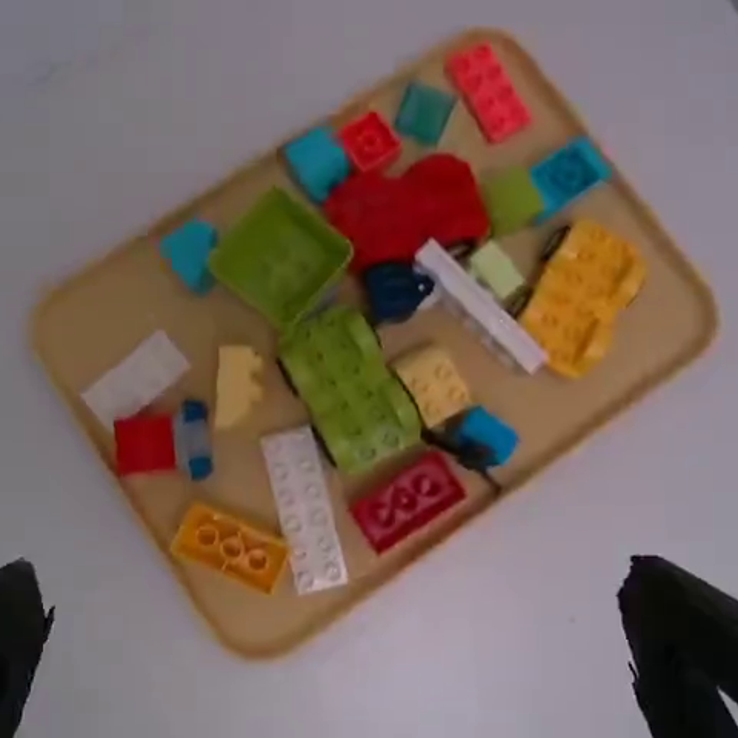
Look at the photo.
**Question:** dist the white brick at pixel (305, 509) to the green hollow block at pixel (282, 257)?
**Answer:** approx. 6.0 in

**Question:** Hey, how wide's the green hollow block at pixel (282, 257)?
**Answer:** approx. 2.6 in

**Question:** Looking at the orange-yellow brick at pixel (229, 549), how wide is it?
**Answer:** approx. 1.3 in

**Question:** Camera distance of the pale yellow block at pixel (432, 385)?
**Answer:** approx. 14.3 in

**Question:** Along the viewing direction, how far away is the orange-yellow brick at pixel (229, 549)?
**Answer:** approx. 13.8 in

**Question:** Determine whether the red brick at pixel (406, 500) is narrower than 0.81 in. Return a boolean.
**Answer:** false

**Question:** I'm wondering whether the pale yellow block at pixel (432, 385) is less wide than 2 in. Return a boolean.
**Answer:** true

